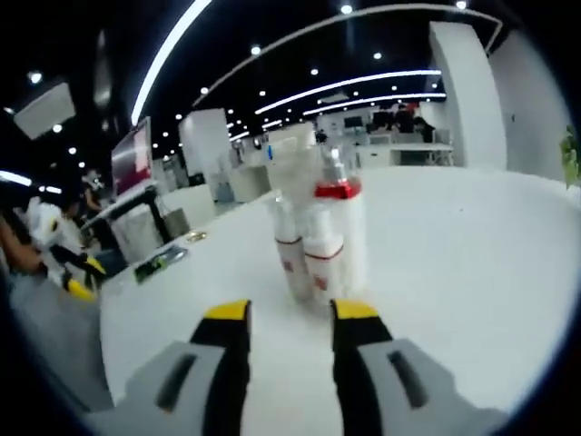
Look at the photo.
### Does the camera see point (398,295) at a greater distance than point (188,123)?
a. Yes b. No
b. No

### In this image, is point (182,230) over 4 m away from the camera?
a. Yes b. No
b. No

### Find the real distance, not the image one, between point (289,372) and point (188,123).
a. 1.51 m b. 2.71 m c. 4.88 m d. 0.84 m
c. 4.88 m

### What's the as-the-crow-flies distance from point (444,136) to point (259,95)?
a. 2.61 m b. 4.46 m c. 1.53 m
b. 4.46 m

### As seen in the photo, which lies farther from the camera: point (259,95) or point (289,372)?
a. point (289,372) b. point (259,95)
b. point (259,95)

